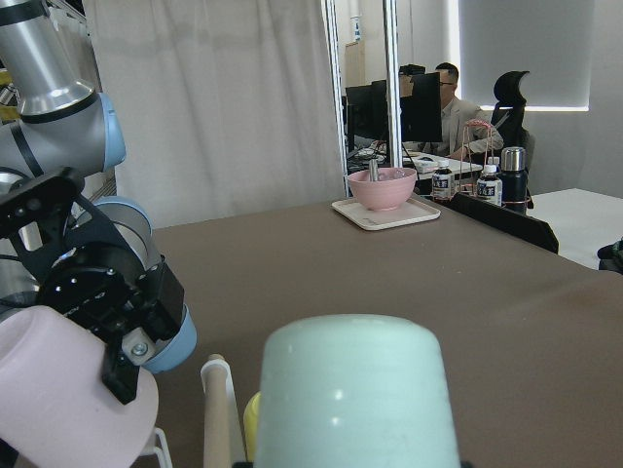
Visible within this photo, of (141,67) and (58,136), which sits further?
(141,67)

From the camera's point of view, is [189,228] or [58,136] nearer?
[58,136]

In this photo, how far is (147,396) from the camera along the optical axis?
29.2 cm

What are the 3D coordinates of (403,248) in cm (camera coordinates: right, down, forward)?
(20.0, 3.4, 99.1)

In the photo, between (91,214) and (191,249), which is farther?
(191,249)

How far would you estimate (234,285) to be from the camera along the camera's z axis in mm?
895

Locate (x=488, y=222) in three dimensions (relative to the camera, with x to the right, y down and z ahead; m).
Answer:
(0.419, -0.023, 1.075)

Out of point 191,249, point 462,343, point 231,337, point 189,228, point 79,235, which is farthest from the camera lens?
point 189,228

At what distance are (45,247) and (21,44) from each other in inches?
13.41

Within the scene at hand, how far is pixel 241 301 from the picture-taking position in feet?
2.684

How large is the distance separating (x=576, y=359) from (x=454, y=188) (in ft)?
2.690

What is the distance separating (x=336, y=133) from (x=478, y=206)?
104.2 cm

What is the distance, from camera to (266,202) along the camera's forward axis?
2.024 metres

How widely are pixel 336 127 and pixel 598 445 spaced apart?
1.743 meters

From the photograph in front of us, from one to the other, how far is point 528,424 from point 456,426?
73mm

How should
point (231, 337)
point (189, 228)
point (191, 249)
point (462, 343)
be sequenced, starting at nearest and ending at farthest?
point (462, 343) → point (231, 337) → point (191, 249) → point (189, 228)

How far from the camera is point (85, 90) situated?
0.639 m

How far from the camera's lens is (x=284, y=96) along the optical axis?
6.380 ft

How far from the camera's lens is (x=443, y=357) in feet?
1.937

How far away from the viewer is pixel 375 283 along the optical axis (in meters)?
0.832

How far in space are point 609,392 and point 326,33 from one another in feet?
5.862

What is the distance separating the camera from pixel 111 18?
1.731 m

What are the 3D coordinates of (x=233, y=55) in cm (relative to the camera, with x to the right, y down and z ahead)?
(-32.9, -73.3, 186.1)
